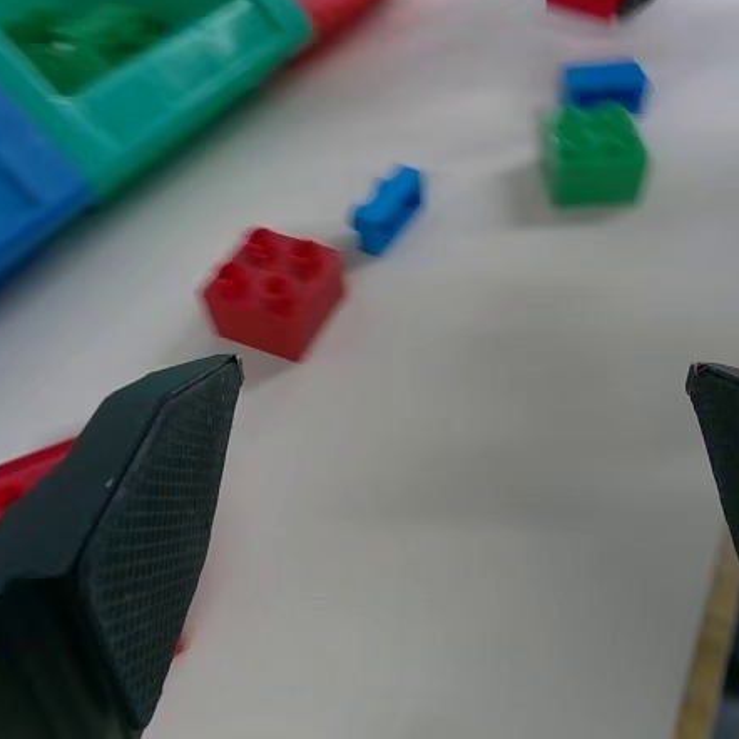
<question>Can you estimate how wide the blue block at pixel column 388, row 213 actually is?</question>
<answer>It measures about 0.015 meters.</answer>
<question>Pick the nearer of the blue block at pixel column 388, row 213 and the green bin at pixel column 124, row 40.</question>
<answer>It looks like the blue block is nearer.</answer>
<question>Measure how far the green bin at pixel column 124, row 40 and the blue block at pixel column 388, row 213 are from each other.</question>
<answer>Straight line: 0.165 meters.</answer>
